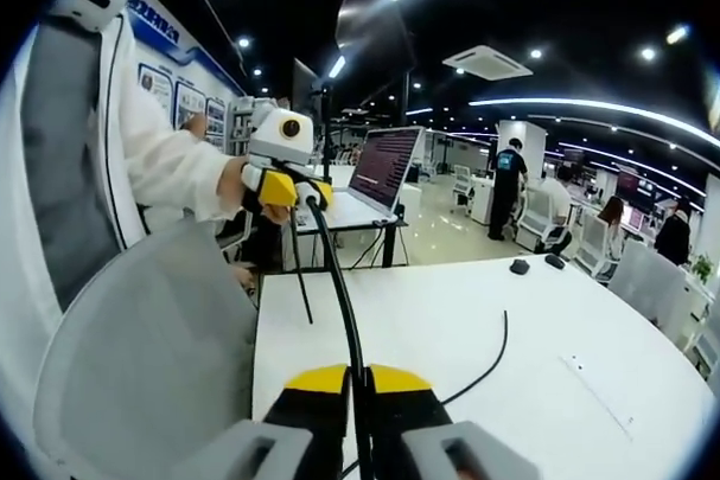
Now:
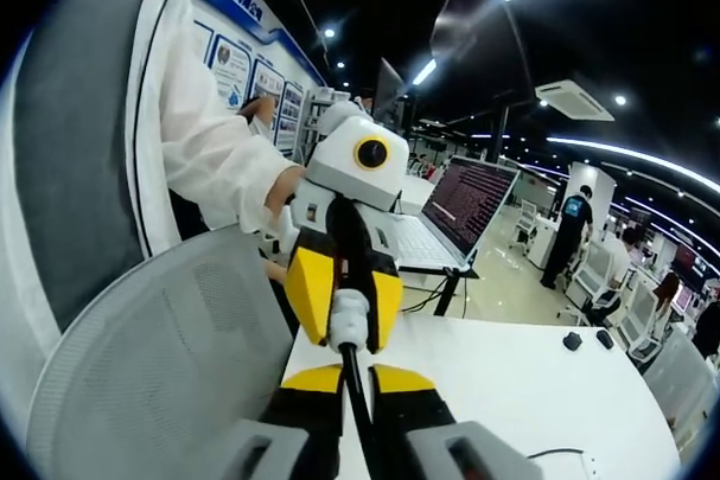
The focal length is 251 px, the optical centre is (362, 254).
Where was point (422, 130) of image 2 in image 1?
[346, 121]
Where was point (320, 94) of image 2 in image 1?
[241, 104]
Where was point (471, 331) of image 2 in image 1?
[417, 276]
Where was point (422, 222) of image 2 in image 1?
[350, 194]
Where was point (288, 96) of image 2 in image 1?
[211, 112]
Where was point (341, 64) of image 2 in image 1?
[257, 71]
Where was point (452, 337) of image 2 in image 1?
[400, 284]
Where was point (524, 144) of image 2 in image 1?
[448, 113]
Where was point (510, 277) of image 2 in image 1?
[458, 239]
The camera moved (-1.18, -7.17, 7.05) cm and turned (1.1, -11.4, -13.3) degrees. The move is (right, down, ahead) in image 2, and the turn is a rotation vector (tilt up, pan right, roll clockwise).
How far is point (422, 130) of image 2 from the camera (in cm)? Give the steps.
In image 1: (346, 121)
Lens distortion: too large to triangulate
Depth: about 475.4 cm
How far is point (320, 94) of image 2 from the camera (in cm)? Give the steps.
In image 1: (241, 104)
Lens distortion: too large to triangulate
Depth: about 353.2 cm
